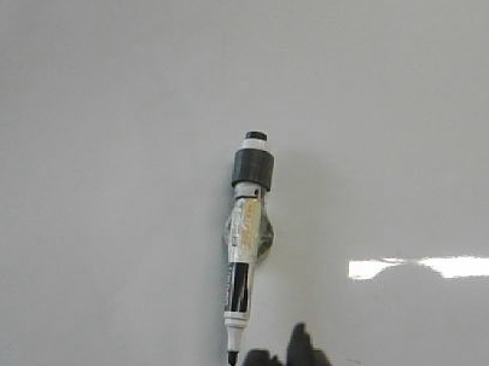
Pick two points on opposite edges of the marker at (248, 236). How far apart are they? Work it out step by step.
Physical size ~ 11.3 cm
Opposite edges: (248, 320), (250, 131)
Size in pixels = sqrt((250 - 248)**2 + (320 - 131)**2) = 189 px
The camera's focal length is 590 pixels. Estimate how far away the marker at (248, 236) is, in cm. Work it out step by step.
Distance from the camera = focal length * physical size / size in pixels = 590 * 11.3 / 189 = 35.3 cm
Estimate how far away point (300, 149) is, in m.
0.376
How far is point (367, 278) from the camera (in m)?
0.363
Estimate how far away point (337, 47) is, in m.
0.384
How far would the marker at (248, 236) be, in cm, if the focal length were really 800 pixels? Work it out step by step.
Distance from the camera = focal length * physical size / size in pixels = 800 * 11.3 / 189 = 47.8 cm
